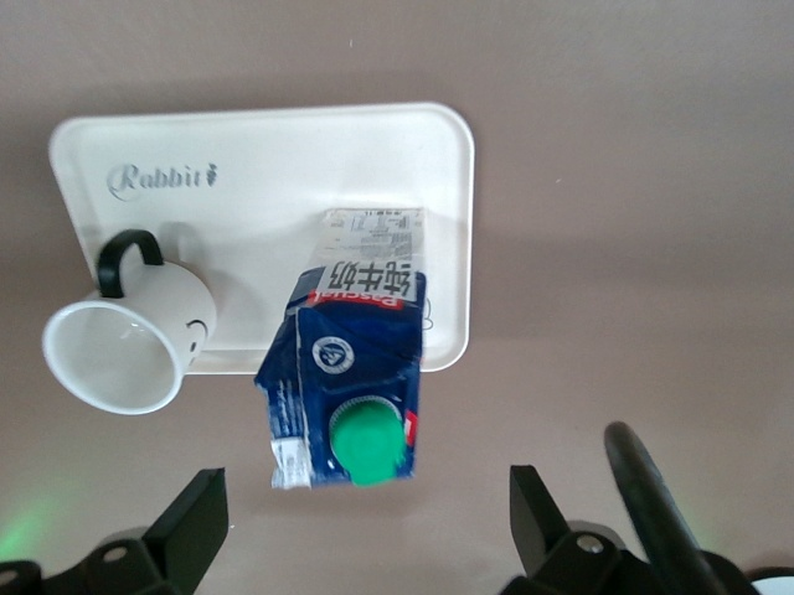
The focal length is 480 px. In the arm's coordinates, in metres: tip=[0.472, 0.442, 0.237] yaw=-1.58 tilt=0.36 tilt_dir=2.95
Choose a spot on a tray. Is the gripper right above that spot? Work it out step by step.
Tray: at (232, 189)
Going straight down, the gripper lands at: (380, 389)
Error right in the image ≈ -0.127 m
Error up in the image ≈ 0.039 m
Image right, in the arm's axes = (cos(yaw), sin(yaw)) = (cos(-1.58), sin(-1.58)) = (-0.009, -1.000)
Image up, in the arm's axes = (-sin(yaw), cos(yaw)) = (1.000, -0.009)
Move = error right × image right + error up × image up = -0.127 × (-0.009, -1.000) + 0.039 × (1.000, -0.009) = (0.040, 0.127) m
Goal = tip + move = (0.472, 0.442) + (0.040, 0.127) = (0.512, 0.569) m
Distance to move = √(0.040² + 0.127²) = 0.133 m
Lined up (within 0.02 m)? 0.133 ≥ 0.02, so no
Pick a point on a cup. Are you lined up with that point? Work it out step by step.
Cup: at (122, 347)
Going straight down, the gripper lands at: (380, 389)
Error right in the image ≈ -0.212 m
Error up in the image ≈ -0.070 m, after correcting for the viewing angle (in raw pixels, the point is above the landing spot)
Image right, in the arm's axes = (cos(yaw), sin(yaw)) = (cos(-1.58), sin(-1.58)) = (-0.009, -1.000)
Image up, in the arm's axes = (-sin(yaw), cos(yaw)) = (1.000, -0.009)
Move = error right × image right + error up × image up = -0.212 × (-0.009, -1.000) + (-0.070) × (1.000, -0.009) = (-0.068, 0.213) m
Goal = tip + move = (0.472, 0.442) + (-0.068, 0.213) = (0.404, 0.655) m
Distance to move = √((-0.068)² + 0.213²) = 0.224 m
Lined up (within 0.02 m)? 0.224 ≥ 0.02, so no
